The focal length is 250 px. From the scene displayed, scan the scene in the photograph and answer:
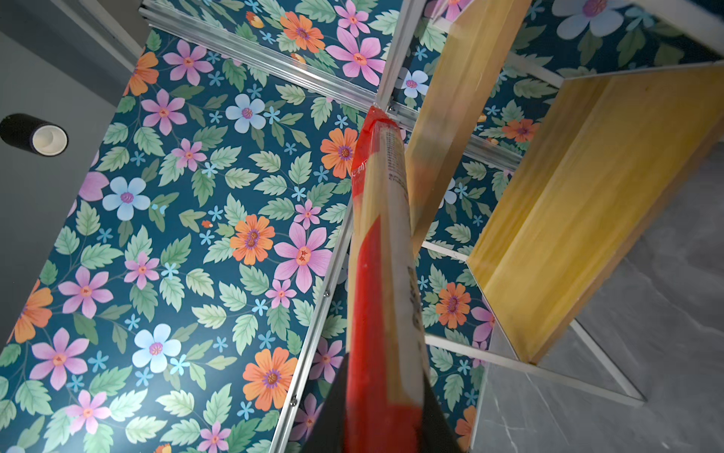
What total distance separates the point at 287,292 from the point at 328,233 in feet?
0.514

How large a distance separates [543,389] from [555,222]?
29.6cm

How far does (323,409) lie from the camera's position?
2.55 inches

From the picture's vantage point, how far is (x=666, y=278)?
309 mm

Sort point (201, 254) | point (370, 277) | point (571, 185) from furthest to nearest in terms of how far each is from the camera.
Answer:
point (201, 254), point (571, 185), point (370, 277)

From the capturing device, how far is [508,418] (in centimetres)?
46.7

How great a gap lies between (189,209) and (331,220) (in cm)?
31.0

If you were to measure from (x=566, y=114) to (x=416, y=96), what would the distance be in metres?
0.324

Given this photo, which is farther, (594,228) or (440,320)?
(440,320)

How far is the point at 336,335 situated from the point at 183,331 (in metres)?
0.320

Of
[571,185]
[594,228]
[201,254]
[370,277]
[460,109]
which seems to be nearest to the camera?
[370,277]

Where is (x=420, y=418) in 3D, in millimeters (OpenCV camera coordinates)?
(10, 46, 63)

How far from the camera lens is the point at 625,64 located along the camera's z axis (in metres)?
0.367

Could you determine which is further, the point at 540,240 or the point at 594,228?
the point at 540,240

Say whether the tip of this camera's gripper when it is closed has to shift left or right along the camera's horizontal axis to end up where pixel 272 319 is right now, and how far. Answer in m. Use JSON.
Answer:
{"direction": "left", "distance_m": 0.237}

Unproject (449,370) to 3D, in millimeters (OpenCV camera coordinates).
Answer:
(173, 350, 623)

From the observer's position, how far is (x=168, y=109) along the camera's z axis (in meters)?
0.566

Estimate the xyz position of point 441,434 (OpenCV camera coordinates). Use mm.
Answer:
(14, 47, 59)

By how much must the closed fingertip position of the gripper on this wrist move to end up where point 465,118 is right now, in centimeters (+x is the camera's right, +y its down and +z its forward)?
(6.3, -11.8, 8.9)

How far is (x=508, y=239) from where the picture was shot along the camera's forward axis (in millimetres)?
363

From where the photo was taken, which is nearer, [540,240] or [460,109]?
[460,109]

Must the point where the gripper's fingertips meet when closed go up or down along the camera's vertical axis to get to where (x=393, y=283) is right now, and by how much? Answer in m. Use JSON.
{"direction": "up", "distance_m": 0.030}

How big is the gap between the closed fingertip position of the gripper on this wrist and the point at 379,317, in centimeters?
2.8

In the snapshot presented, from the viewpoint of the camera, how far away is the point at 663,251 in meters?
0.319

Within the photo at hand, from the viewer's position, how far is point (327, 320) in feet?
1.916

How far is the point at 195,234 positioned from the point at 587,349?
0.746 metres

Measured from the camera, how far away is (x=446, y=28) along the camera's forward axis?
400 millimetres
